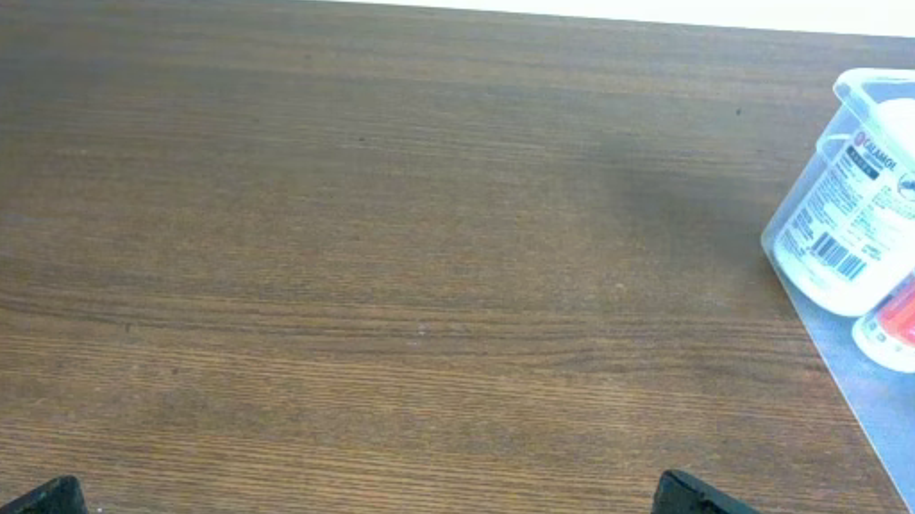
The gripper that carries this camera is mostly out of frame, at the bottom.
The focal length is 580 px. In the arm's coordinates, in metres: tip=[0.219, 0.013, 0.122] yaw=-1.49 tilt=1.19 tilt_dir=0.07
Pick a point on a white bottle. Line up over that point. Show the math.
White bottle: pixel (864, 229)
Where the gripper would land: below the image
Offset right in the image ≈ 0.237 m
Offset up in the image ≈ 0.173 m
Image right, in the arm's axes = (cos(yaw), sin(yaw)) = (cos(-1.49), sin(-1.49)) = (0.081, -0.997)
Image up, in the arm's axes = (-sin(yaw), cos(yaw)) = (0.997, 0.081)
Move = offset right × image right + offset up × image up = 0.237 × (0.081, -0.997) + 0.173 × (0.997, 0.081) = (0.192, -0.222) m
Goal = tip + move = (0.219, 0.013) + (0.192, -0.222) = (0.411, -0.209) m
Length of the move = √(0.192² + (-0.222)²) = 0.294 m
Lined up before moving (within 0.02 m)? 0.294 ≥ 0.02, so no
